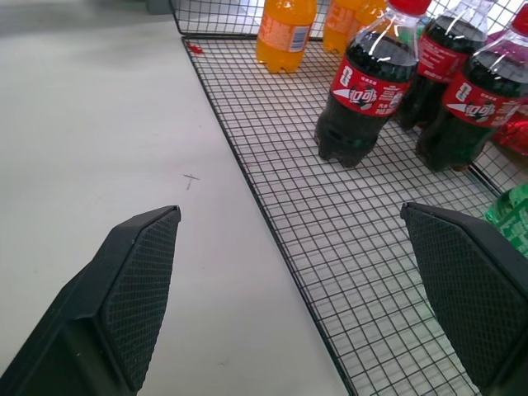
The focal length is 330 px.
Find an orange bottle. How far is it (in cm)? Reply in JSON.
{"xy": [286, 18], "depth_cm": 36.3}
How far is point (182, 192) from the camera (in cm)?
26.8
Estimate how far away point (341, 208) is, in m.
0.294
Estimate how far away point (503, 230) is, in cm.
19.9
